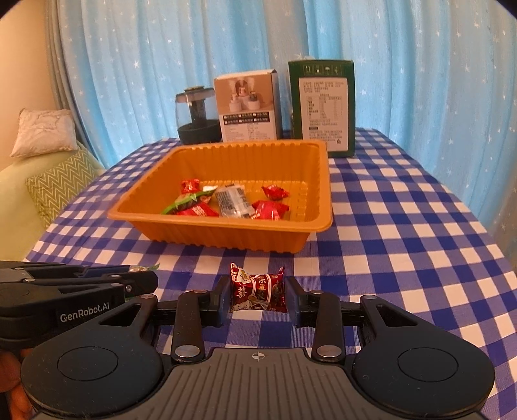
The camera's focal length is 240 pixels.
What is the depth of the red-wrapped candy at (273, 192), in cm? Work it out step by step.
Actual size ≈ 3.1 cm
Edges: (265, 194), (285, 190)
Size in the image = √((285 - 265)² + (194 - 190)²) = 20 px
Distance from the camera = focal length × actual size / size in the image = 240 × 3.1 / 20 = 37.2 cm
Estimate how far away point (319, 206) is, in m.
0.24
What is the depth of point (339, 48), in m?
0.57
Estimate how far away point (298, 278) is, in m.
0.24
